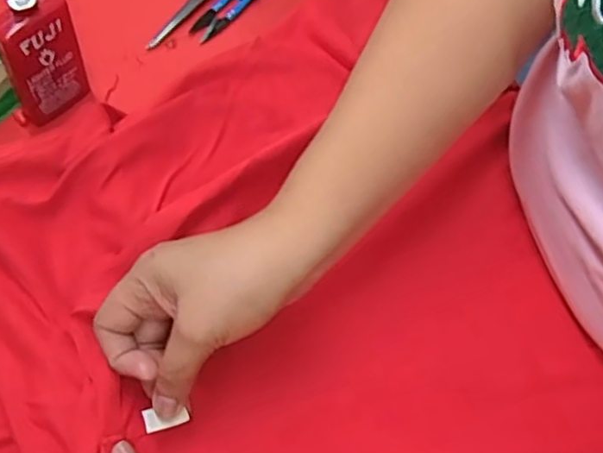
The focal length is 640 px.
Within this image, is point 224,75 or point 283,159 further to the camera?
point 224,75

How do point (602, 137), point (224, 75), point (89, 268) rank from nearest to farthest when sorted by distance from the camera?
1. point (602, 137)
2. point (89, 268)
3. point (224, 75)

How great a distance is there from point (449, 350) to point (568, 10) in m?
0.235

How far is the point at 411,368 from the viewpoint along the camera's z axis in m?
0.420

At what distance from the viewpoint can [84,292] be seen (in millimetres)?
423

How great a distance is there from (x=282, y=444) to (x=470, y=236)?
0.650ft

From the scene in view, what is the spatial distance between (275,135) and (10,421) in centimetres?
28.1

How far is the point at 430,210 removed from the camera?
0.471 metres

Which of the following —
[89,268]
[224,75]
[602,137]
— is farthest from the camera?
[224,75]

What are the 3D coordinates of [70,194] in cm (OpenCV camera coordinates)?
(-16.3, -2.3, 43.6)

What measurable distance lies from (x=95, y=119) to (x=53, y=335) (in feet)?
0.514

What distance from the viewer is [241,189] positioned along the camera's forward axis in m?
0.450

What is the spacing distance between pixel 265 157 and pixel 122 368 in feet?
0.583

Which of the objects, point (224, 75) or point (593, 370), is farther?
point (224, 75)

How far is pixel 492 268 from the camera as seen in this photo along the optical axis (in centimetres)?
45.8

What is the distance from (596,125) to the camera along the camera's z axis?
28.2 cm

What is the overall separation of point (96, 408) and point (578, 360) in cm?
31.2

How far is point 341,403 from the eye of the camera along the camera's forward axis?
400 mm

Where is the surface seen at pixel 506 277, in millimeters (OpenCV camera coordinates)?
(142, 35, 456)

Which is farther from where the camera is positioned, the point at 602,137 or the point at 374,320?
the point at 374,320

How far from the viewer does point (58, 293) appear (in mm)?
420

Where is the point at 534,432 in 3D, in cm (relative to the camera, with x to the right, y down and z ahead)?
(14.1, 12.6, 40.4)

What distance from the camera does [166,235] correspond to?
16.98 inches
